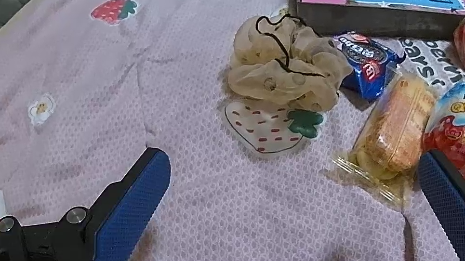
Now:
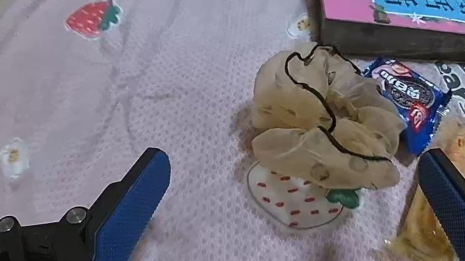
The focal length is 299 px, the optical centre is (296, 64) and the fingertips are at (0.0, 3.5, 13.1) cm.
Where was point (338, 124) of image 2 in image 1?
[291, 60]
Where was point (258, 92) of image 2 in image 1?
[236, 46]
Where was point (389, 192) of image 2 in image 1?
[342, 126]
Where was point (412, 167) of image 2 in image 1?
[366, 111]
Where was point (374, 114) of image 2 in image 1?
[324, 58]
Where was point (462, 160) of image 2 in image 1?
[406, 100]
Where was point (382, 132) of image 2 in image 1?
[331, 72]
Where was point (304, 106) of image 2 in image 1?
[266, 48]
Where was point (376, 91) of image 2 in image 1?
[328, 44]
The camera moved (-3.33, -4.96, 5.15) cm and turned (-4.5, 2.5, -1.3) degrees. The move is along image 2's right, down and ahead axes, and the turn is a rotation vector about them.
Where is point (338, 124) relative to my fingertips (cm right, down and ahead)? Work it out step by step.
Same point in image 1: (291, 60)
Lens distortion: small
Corrected for the turn = (291, 60) rotated by (4.5, -2.5, 1.3) degrees = (278, 36)
Shift in y = 36 - 124 = -88 px
Pixels from centre = 36 - 64 = -28 px
Depth = (focal length * move down - pixels from centre * move ahead) / shift = (299 * (-4.96) - (-28) * 5.15) / (-88) = (-1483.04 - (-144.2)) / (-88) = -1338.84 / (-88) = 15.2 cm
Right of the camera = (x - centre x) * depth / focal length = (338 - 296) * 15.2 / 299 = 2.1 cm
Down from the camera = (y - centre y) * depth / focal length = (124 - 64) * 15.2 / 299 = 3.1 cm
From the fingertips = (right, down, depth) - fingertips = (2.1, 3.1, 15.2) - (0.0, 3.5, 13.1) = (2.1, -0.4, 2.1) cm
Between the fingers? no
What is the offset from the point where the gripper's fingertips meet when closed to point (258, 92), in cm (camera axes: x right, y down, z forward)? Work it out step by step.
Same point in image 1: (236, 46)
Lens distortion: small
Corrected for the turn = (236, 46) rotated by (4.5, -2.5, 1.3) degrees = (222, 20)
Shift in y = 20 - 92 = -72 px
Pixels from centre = 20 - 64 = -44 px
Depth = (focal length * move down - pixels from centre * move ahead) / shift = (299 * (-4.96) - (-44) * 5.15) / (-72) = (-1483.04 - (-226.6)) / (-72) = -1256.44 / (-72) = 17.5 cm
Right of the camera = (x - centre x) * depth / focal length = (258 - 296) * 17.5 / 299 = -2.2 cm
Down from the camera = (y - centre y) * depth / focal length = (92 - 64) * 17.5 / 299 = 1.6 cm
From the fingertips = (right, down, depth) - fingertips = (-2.2, 1.6, 17.5) - (0.0, 3.5, 13.1) = (-2.2, -1.9, 4.4) cm
Between the fingers? no
